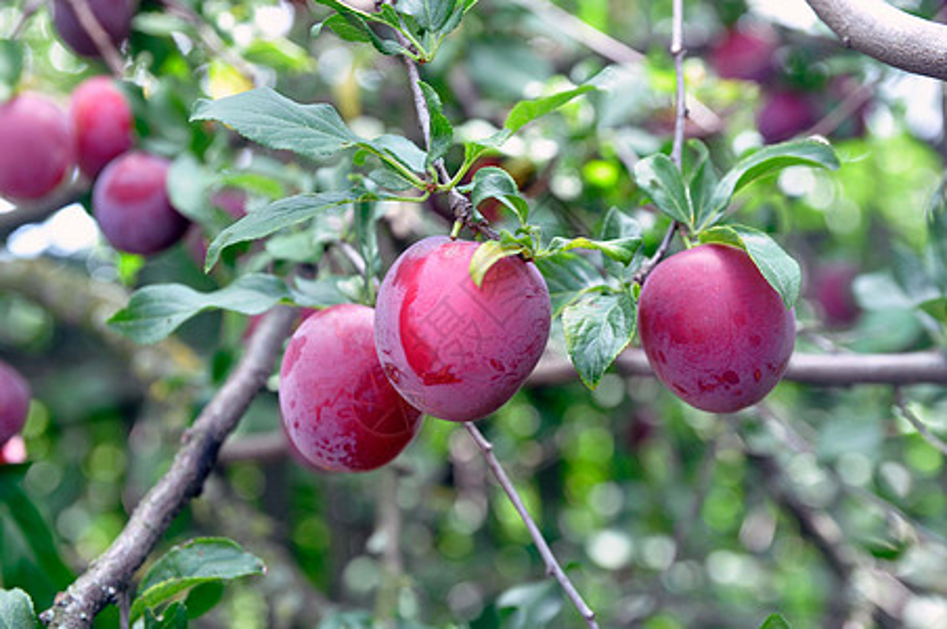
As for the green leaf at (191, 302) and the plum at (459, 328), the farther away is the green leaf.
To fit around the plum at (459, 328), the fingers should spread 4 cm.
